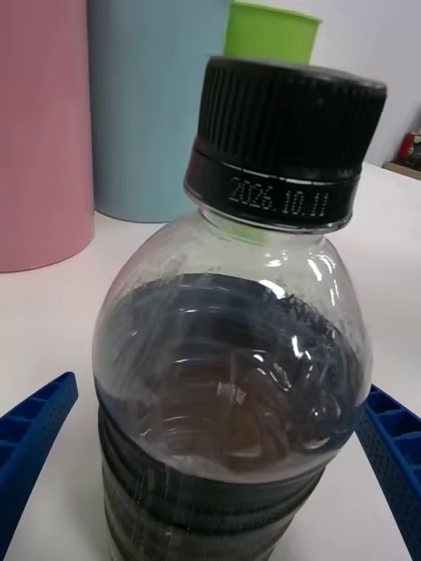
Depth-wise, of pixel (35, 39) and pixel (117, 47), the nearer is pixel (35, 39).
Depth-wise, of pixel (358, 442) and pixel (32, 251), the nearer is pixel (358, 442).
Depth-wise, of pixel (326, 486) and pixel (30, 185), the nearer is pixel (326, 486).
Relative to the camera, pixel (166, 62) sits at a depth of 12.1in.
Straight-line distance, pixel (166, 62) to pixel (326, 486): 13.6in.
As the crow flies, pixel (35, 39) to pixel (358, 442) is 12.6in.
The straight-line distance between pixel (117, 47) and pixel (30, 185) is 5.7in.
